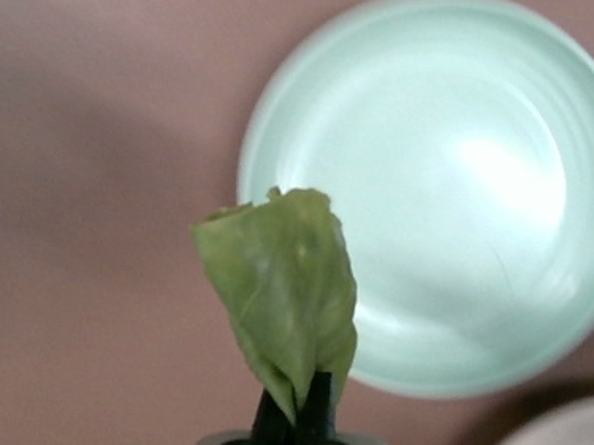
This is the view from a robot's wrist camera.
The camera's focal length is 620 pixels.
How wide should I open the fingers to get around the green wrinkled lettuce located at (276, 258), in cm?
3.2 cm.
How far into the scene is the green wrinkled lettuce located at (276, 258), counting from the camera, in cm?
13.4 cm.
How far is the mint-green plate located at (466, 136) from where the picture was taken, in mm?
318 mm.
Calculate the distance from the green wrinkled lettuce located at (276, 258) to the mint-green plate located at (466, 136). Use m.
0.205 m.
